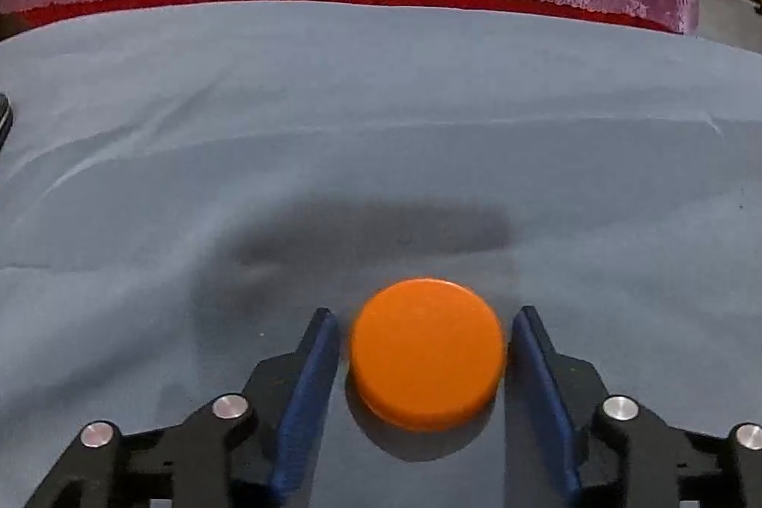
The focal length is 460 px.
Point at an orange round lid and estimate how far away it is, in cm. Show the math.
Position in the image: (425, 344)
Opposite edges: (350, 355), (504, 355)
Size in the image = 504 - 350 = 154 px
True size ~ 3.8 cm
Depth = focal length * true size / size in the image = 460 * 3.8 / 154 = 11.4 cm
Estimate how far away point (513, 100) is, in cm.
17.4
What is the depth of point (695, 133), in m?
0.175
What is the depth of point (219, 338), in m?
0.114
